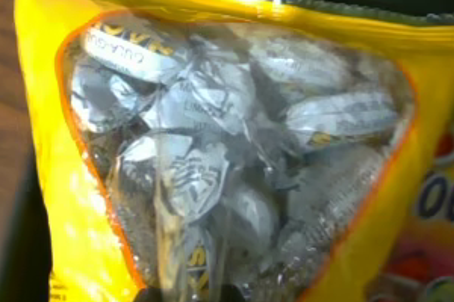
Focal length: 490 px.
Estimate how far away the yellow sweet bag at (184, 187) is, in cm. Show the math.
Physical size ≈ 8.1 cm
Edge pixels: (43, 189), (417, 185)
Apparent size = sqrt((417 - 43)^2 + (189 - 185)^2) = 374 px
Depth = focal length * physical size / apparent size = 490 * 8.1 / 374 = 10.6 cm
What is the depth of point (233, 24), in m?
0.114
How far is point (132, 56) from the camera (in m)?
0.105
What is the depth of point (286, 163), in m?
0.100
